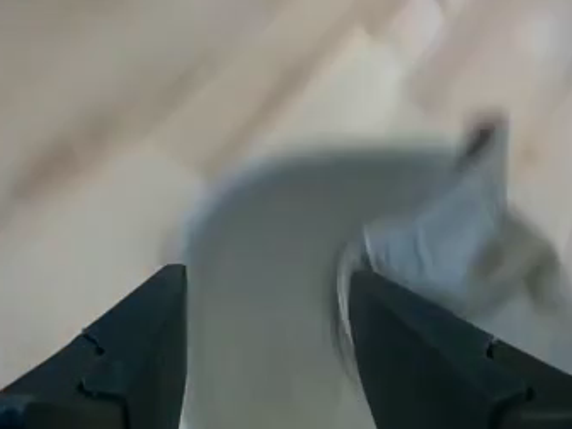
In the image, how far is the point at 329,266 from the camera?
11.08 inches

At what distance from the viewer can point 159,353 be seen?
73 mm

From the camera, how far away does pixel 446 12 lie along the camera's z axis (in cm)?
40.1

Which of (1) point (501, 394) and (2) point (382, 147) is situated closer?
(1) point (501, 394)

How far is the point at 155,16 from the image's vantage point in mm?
300

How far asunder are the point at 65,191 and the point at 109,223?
0.083ft

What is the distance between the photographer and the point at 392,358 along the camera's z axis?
0.293ft

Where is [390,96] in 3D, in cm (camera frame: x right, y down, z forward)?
(6.4, -7.4, 34.8)

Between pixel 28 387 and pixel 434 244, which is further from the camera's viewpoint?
pixel 434 244

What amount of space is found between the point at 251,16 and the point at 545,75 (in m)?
0.228

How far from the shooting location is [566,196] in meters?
0.377

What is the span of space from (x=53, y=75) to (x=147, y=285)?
0.208 meters

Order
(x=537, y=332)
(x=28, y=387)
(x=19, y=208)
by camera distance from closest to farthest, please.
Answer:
(x=28, y=387) → (x=19, y=208) → (x=537, y=332)

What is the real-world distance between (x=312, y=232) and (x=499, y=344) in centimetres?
20.6

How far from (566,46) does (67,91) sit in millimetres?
376

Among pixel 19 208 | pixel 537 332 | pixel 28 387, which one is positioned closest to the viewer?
pixel 28 387

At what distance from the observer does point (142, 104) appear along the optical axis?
276mm

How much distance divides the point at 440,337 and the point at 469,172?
0.281 meters

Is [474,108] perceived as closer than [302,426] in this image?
No

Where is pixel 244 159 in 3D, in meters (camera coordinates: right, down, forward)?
(-0.023, -0.029, 0.289)

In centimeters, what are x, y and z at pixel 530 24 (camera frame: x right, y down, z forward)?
(18.4, -14.5, 43.4)

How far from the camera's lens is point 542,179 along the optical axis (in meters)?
0.374

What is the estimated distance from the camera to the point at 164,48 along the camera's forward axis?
0.294 m
